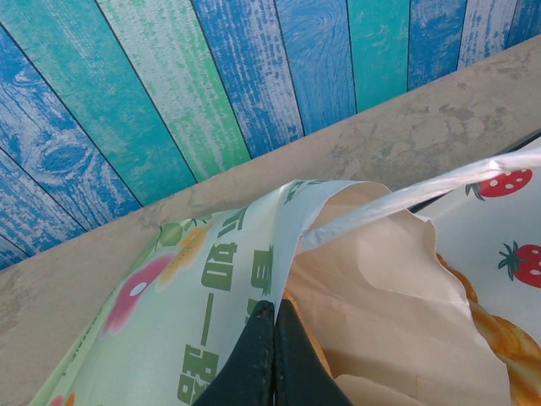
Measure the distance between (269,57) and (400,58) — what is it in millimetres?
213

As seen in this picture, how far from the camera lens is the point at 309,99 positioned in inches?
19.75

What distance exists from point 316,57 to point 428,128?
0.187m

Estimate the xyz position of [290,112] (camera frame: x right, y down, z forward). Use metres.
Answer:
(0.028, -0.138, 0.505)

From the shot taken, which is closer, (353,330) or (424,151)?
(353,330)

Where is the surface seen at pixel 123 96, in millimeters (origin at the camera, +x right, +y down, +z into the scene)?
(-187, -134, 414)

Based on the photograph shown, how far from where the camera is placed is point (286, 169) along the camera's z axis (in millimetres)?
481

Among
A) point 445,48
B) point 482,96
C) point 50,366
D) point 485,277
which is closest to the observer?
point 485,277

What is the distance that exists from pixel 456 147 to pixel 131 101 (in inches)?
16.77

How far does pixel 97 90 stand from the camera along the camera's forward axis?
1.309 ft

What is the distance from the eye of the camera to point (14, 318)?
42.1 centimetres

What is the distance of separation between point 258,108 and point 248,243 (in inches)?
15.04

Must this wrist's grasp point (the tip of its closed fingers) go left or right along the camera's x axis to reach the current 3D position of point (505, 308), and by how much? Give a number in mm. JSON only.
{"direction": "right", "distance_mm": 206}

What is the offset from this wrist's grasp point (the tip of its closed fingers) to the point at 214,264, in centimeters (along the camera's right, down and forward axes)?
(-2.5, -0.8, 4.3)

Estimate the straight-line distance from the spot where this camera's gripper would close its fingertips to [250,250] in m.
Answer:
0.040

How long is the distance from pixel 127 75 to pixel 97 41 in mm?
46

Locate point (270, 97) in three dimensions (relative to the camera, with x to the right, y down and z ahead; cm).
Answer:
(-0.2, -15.4, 48.0)

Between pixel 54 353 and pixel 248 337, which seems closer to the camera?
pixel 248 337

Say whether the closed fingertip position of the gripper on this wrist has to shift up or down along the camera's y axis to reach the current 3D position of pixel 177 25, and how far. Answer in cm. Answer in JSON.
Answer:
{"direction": "up", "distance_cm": 24.1}

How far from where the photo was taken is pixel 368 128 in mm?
494

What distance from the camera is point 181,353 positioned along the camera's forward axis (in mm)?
124

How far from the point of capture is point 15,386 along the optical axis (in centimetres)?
35.9

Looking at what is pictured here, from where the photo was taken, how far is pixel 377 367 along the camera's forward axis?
0.485ft

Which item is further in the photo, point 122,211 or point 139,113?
point 122,211

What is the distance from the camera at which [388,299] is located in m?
0.149

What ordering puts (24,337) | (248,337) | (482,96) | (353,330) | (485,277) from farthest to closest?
(482,96)
(24,337)
(485,277)
(353,330)
(248,337)

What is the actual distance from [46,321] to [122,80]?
0.313 m
